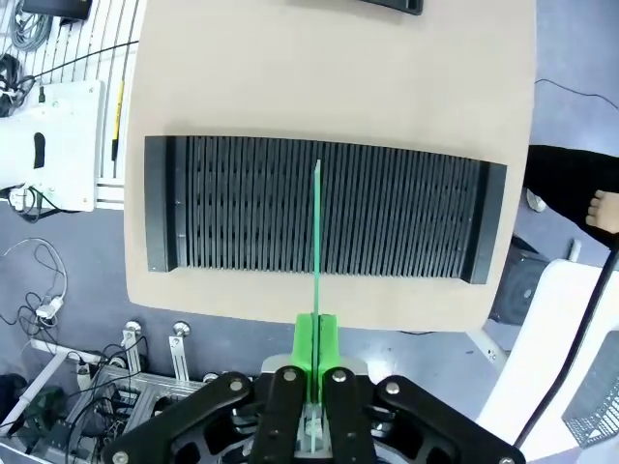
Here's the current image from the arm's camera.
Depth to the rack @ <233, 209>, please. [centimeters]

Depth: 44.4 cm.

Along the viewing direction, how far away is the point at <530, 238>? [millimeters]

1525 mm, roughly.

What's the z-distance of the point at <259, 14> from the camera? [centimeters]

It's roughly 39.1 cm from the lens.

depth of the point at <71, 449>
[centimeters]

Somewhere near 86.2 cm.

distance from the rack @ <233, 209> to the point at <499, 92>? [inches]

~16.9 in

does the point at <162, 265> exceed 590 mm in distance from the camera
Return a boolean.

False

